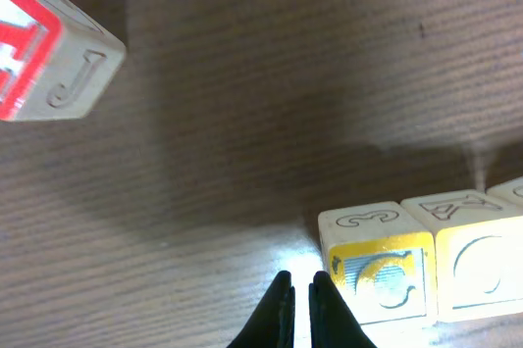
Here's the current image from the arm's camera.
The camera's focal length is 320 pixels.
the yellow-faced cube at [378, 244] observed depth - 3.4 in
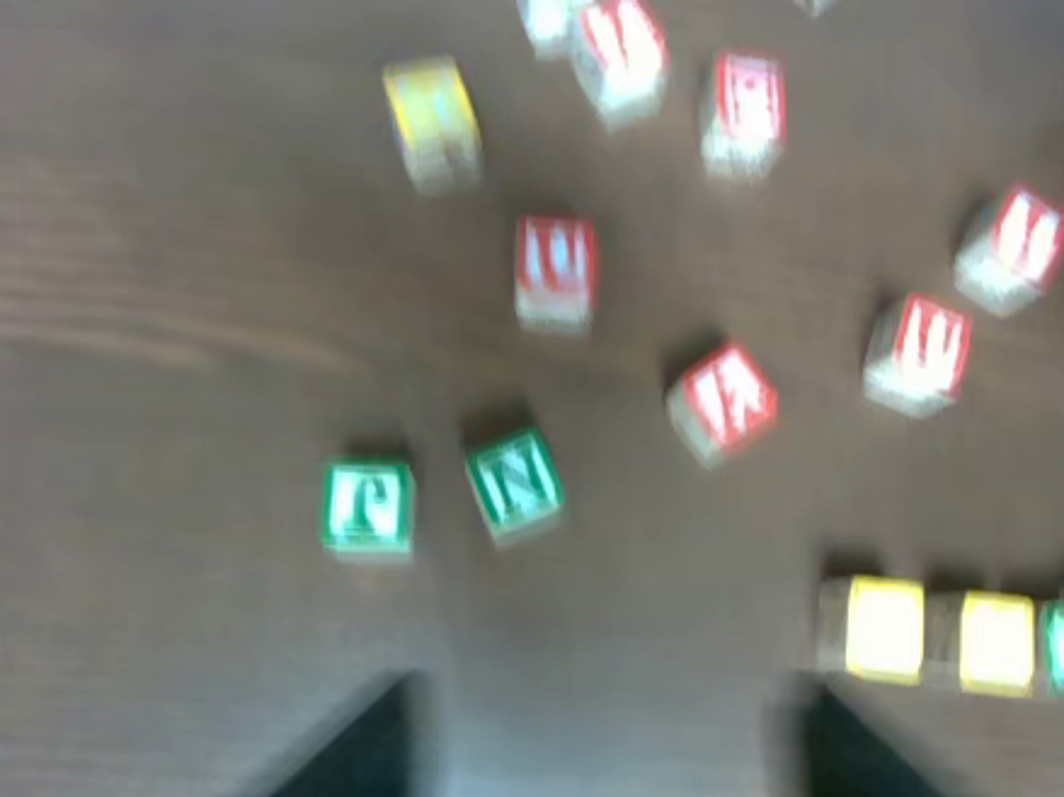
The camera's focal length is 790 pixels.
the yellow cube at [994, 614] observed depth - 12.1 in
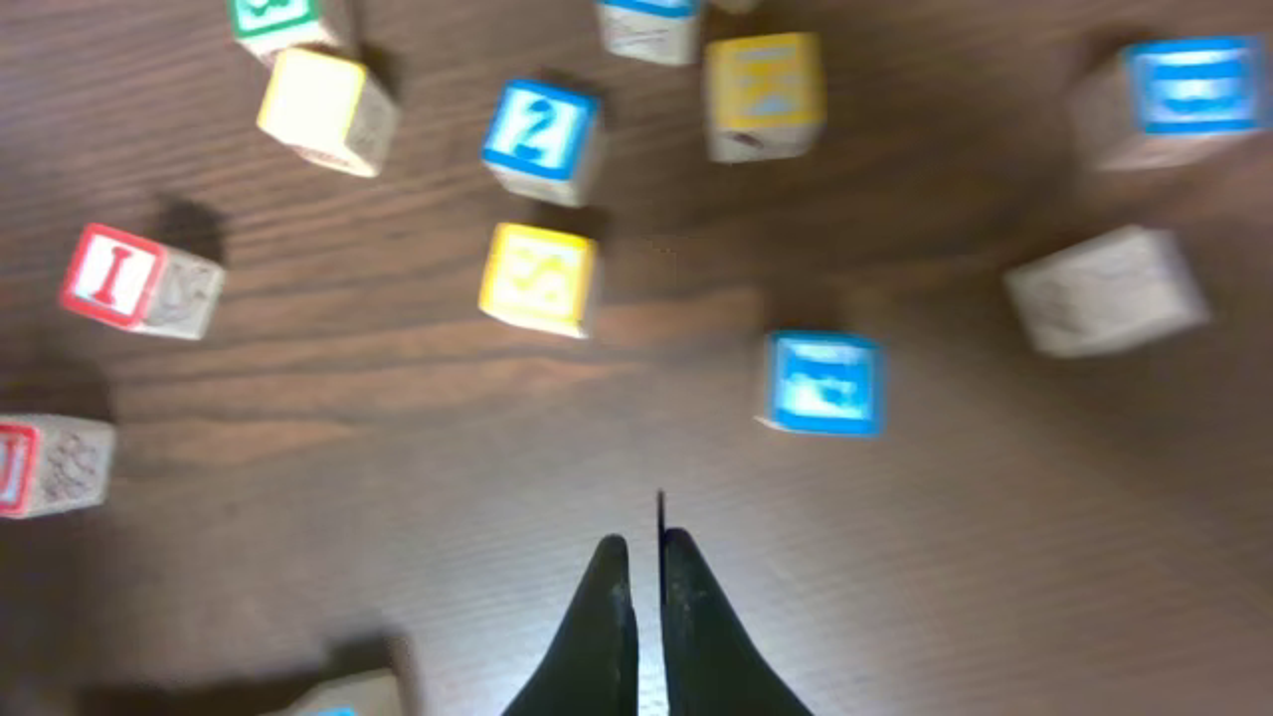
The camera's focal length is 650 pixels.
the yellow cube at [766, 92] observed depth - 8.1 in
